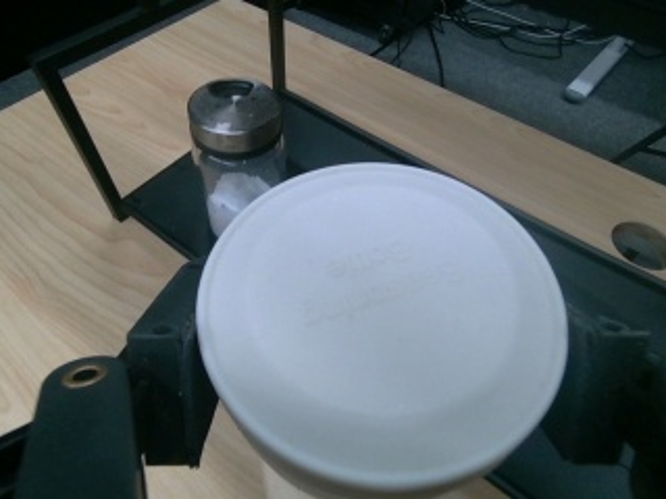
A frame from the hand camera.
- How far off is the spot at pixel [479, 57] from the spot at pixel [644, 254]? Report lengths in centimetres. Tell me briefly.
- ~161.0 centimetres
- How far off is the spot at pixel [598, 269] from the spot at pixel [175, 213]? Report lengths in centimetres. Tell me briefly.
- ~32.0 centimetres
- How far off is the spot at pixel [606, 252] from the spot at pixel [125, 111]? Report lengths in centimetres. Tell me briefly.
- ~44.0 centimetres
